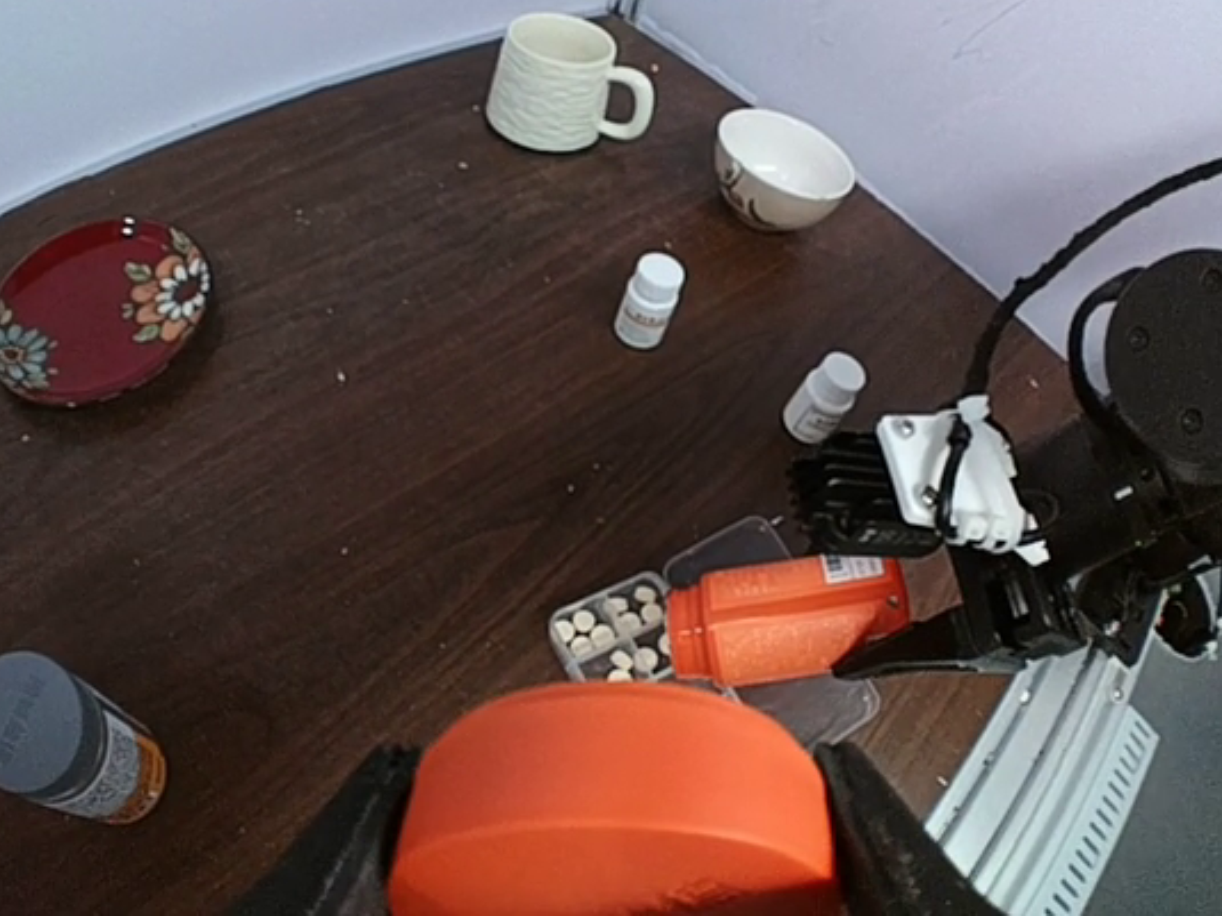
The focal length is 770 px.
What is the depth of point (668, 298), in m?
0.477
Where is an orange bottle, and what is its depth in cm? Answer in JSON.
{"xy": [780, 620], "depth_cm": 29.9}
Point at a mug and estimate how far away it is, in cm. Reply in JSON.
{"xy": [556, 69], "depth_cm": 55.4}
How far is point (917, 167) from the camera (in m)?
0.715
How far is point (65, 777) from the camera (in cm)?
19.3
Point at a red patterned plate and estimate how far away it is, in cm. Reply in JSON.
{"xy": [94, 311], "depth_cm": 41.5}
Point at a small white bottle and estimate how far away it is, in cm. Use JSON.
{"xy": [825, 396], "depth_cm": 45.7}
